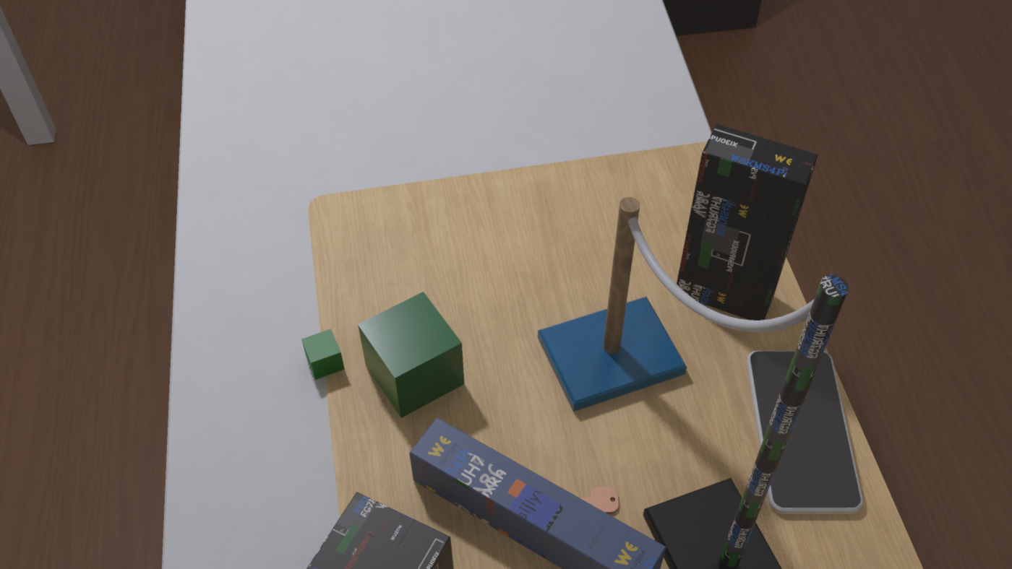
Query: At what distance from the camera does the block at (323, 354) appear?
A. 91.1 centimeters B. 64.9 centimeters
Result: A. 91.1 centimeters
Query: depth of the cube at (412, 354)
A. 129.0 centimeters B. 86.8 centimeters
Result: B. 86.8 centimeters
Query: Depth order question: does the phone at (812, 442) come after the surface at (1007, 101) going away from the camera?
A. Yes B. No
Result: B. No
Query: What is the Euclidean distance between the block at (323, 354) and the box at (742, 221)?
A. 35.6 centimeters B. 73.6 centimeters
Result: A. 35.6 centimeters
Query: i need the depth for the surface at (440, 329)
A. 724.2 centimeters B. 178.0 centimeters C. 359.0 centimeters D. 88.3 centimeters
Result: D. 88.3 centimeters
